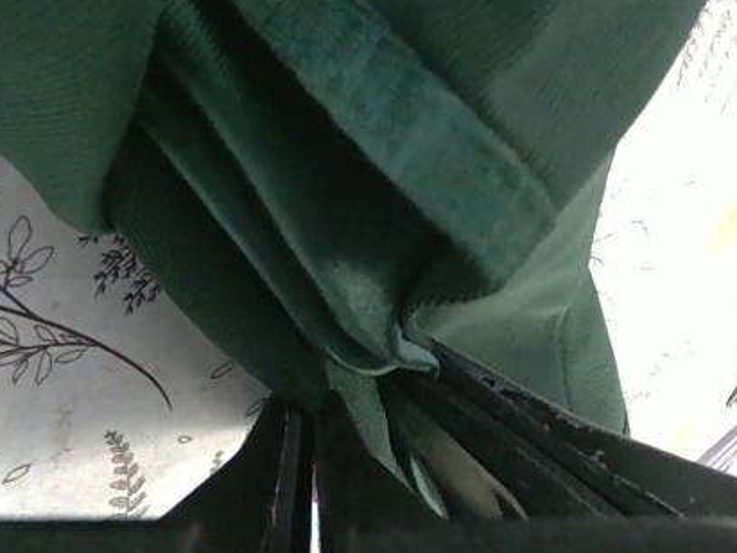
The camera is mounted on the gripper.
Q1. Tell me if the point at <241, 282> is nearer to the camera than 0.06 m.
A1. no

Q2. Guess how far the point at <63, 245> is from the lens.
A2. around 0.096 m

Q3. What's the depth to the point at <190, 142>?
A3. around 0.088 m

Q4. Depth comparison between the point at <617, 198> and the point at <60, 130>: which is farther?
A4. the point at <617, 198>

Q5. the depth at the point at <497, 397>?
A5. around 0.127 m

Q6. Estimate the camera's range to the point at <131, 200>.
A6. around 0.093 m

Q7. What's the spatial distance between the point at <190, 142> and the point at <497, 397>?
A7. around 0.067 m

